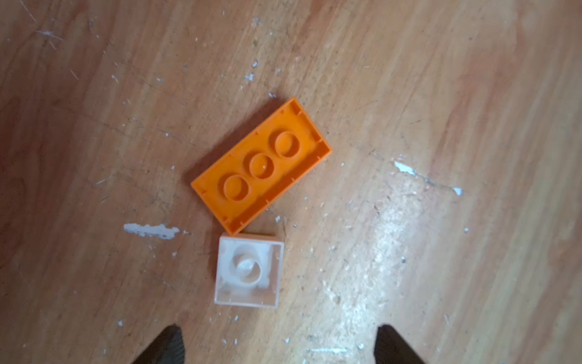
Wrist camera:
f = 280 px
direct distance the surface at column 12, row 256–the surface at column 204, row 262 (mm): 96
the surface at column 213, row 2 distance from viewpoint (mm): 140
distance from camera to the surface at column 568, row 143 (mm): 170
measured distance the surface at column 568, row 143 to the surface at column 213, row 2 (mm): 213
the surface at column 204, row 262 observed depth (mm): 148
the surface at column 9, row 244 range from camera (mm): 134
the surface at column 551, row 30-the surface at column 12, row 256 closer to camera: surface at column 12, row 256
